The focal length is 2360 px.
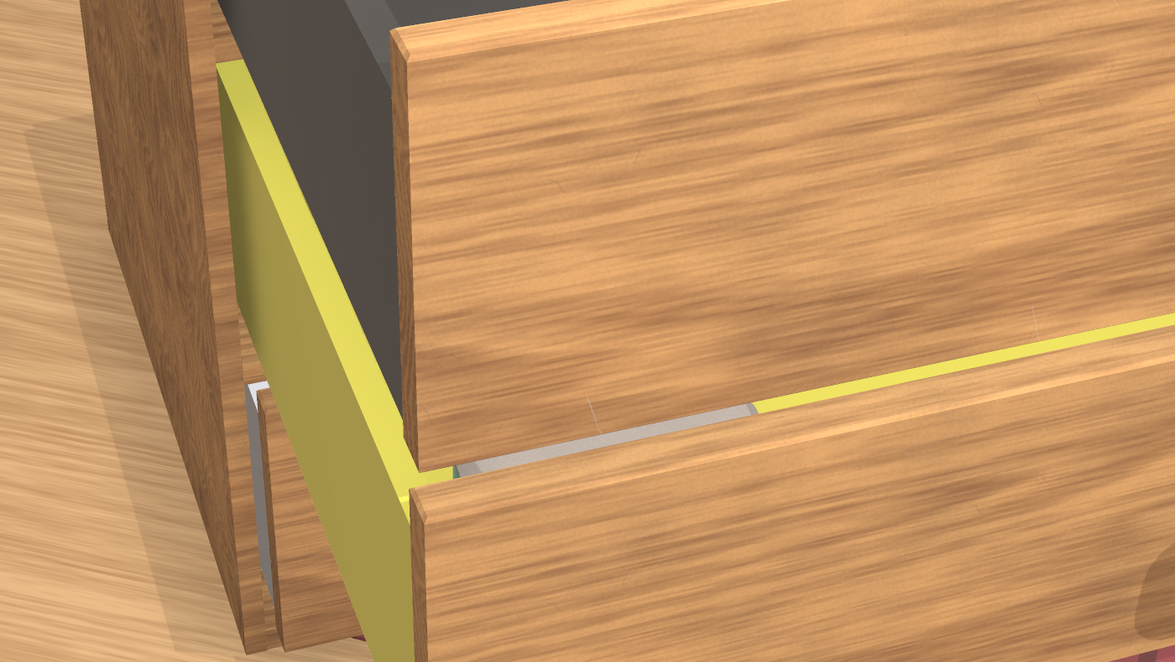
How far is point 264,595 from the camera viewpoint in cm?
79.3

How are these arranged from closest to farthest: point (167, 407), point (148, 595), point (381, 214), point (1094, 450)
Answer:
1. point (381, 214)
2. point (1094, 450)
3. point (148, 595)
4. point (167, 407)

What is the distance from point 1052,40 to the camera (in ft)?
1.598

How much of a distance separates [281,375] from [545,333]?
0.202 meters

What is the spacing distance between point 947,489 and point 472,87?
174 mm

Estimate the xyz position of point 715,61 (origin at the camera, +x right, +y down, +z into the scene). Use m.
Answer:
(0.025, -0.053, 0.461)

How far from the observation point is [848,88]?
0.476 m

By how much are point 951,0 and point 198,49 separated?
24.4cm

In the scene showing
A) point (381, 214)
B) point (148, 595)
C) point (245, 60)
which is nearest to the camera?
point (381, 214)

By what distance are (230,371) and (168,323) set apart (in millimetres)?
116

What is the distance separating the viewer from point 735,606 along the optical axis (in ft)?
1.821

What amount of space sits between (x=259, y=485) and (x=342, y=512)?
15.3 centimetres

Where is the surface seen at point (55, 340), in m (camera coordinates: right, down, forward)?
(-0.205, 0.004, 0.909)

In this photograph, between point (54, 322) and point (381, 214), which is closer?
point (381, 214)

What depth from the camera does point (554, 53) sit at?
0.447 metres

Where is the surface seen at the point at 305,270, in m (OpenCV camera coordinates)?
(-0.072, -0.015, 0.606)

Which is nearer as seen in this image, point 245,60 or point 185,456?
point 245,60

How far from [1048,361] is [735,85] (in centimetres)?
12.9

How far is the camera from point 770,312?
50.6 centimetres

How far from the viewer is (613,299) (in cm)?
48.9

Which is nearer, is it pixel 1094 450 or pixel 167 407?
pixel 1094 450

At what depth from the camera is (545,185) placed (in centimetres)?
46.5

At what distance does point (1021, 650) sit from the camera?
602mm
